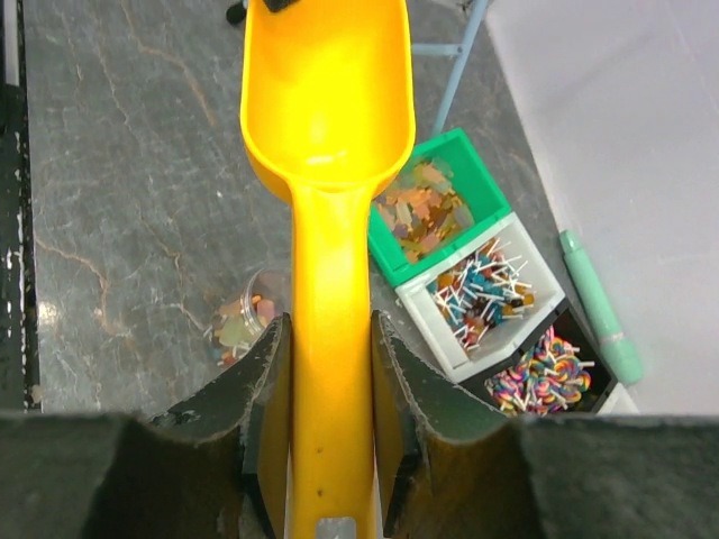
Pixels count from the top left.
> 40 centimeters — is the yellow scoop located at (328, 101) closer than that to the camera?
Yes
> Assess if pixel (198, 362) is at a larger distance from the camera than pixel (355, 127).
Yes
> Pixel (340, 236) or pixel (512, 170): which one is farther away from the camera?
Pixel (512, 170)
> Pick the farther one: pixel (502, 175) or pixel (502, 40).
Pixel (502, 40)
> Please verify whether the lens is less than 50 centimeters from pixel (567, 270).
No
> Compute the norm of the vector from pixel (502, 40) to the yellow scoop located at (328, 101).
82.6 centimeters
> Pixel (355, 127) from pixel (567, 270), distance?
65.6 centimeters
